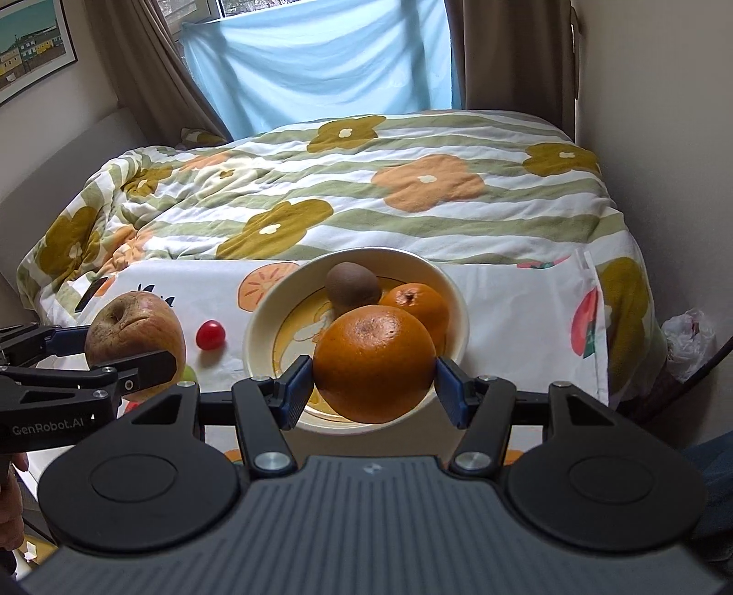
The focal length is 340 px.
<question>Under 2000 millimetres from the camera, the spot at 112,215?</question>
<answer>Yes.</answer>
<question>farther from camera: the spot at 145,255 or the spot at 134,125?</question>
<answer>The spot at 134,125.</answer>
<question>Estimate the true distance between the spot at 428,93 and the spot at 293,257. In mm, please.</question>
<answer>1150 millimetres.</answer>
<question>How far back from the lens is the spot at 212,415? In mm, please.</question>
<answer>85 millimetres.</answer>
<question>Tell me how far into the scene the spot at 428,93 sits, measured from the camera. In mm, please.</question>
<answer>1386 millimetres.</answer>
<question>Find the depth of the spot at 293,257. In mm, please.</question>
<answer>692 millimetres.</answer>
